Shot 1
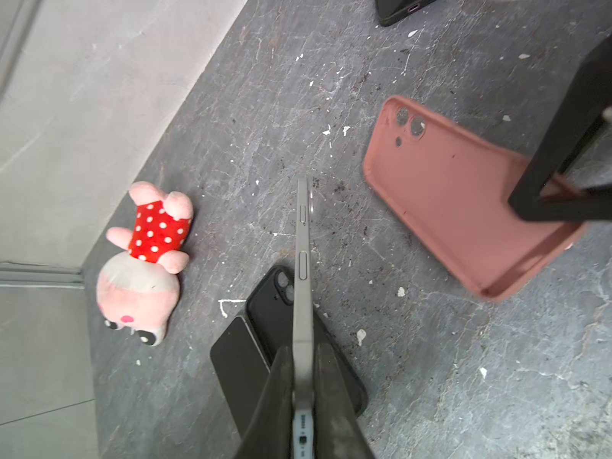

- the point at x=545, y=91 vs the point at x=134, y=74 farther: the point at x=134, y=74
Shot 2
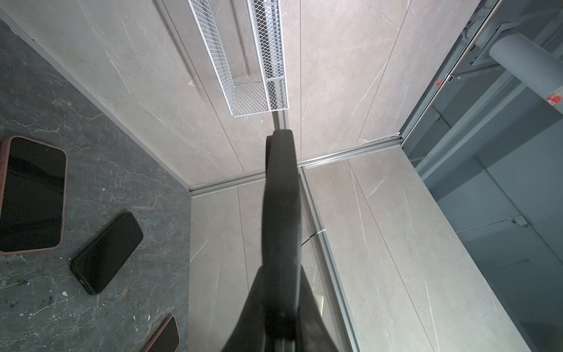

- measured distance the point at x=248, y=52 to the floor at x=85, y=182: 412 mm
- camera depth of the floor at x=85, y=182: 372 mm
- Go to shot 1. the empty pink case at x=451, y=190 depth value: 175 mm
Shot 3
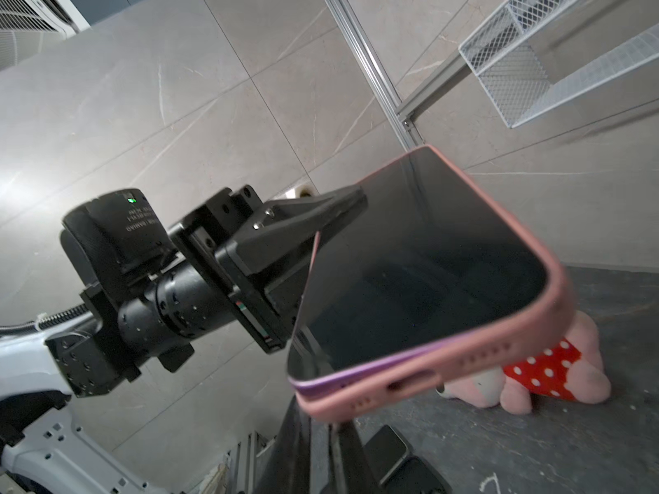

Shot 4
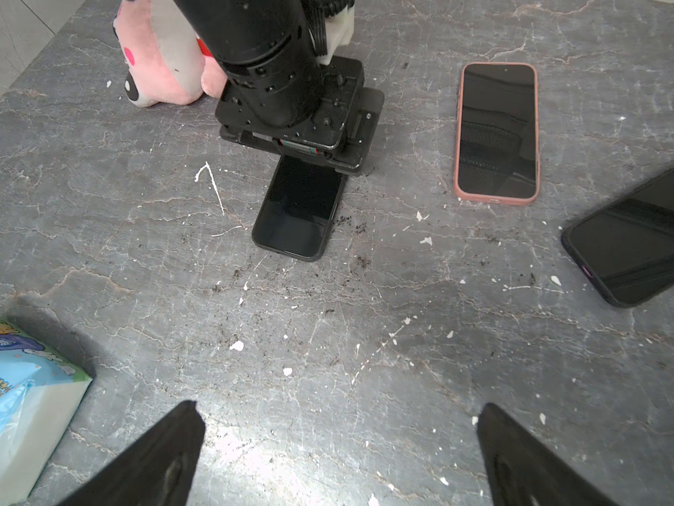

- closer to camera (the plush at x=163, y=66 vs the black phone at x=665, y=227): the black phone
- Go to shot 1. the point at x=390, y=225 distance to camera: 237 mm
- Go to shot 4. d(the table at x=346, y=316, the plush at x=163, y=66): 298 mm
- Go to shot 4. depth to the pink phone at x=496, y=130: 277 mm
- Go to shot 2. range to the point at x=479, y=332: 562 mm
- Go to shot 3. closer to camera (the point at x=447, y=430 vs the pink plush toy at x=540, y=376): the pink plush toy at x=540, y=376
